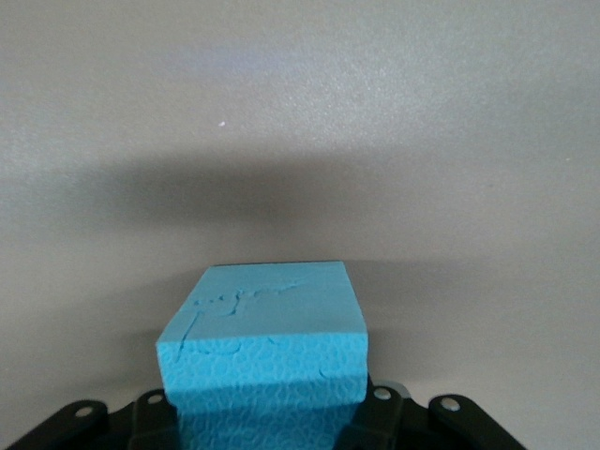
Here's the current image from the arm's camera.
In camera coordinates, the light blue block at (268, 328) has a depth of 10.3 cm.
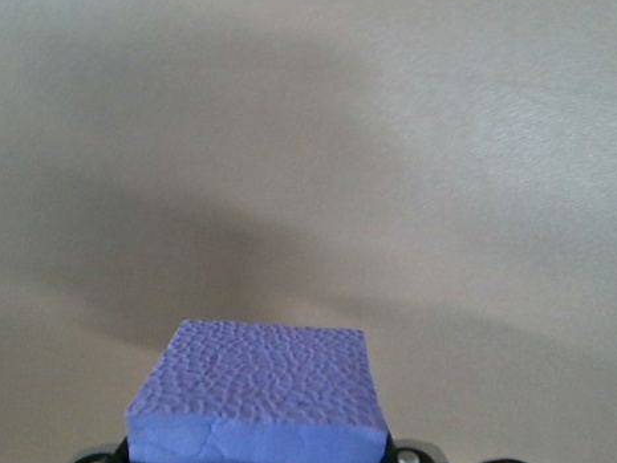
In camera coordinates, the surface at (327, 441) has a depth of 10.6 cm.
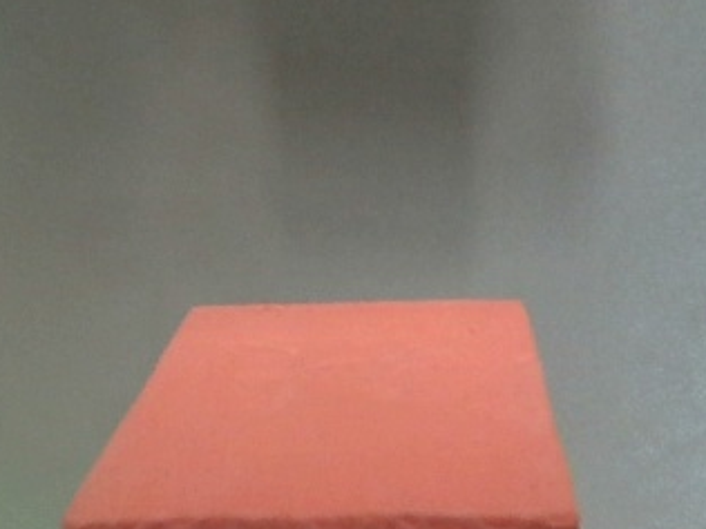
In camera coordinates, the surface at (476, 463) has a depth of 10.5 cm.
